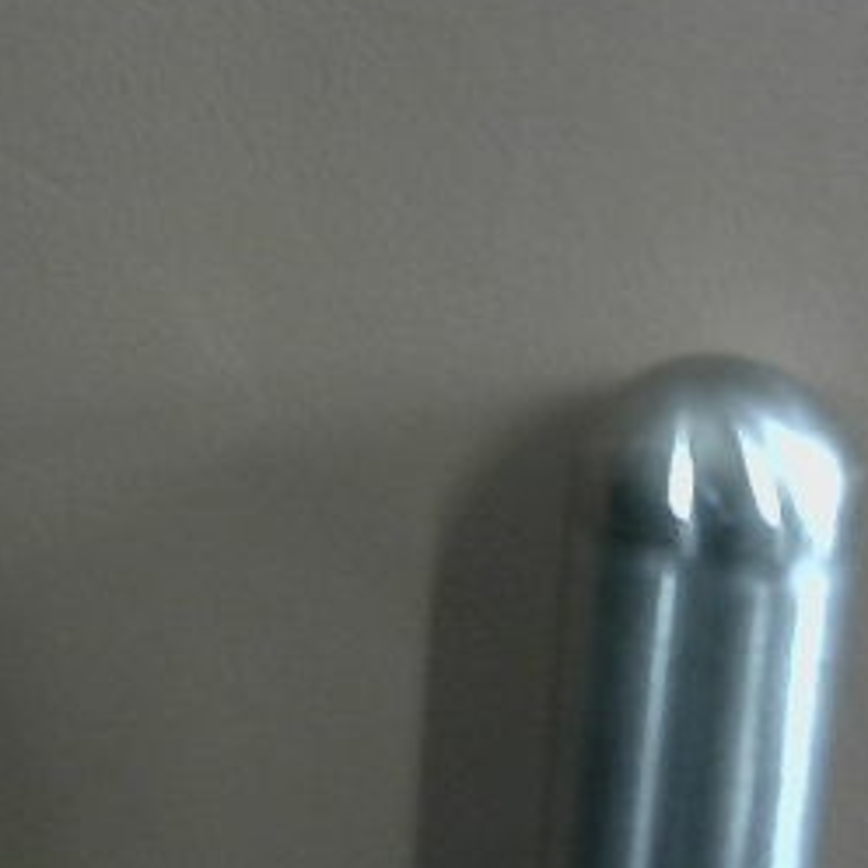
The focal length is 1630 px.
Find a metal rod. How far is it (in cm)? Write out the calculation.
Position in the image: (715, 474)
Endpoints: (582, 726), (823, 741)
Apparent size = √((823 − 582)² + (741 − 726)²) = 241 px
Physical size ≈ 2.1 cm
Depth = focal length × physical size / apparent size = 1630 × 2.1 / 241 = 14.2 cm
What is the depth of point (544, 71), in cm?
13.9
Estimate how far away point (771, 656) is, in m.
0.137
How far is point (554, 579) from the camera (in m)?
0.153
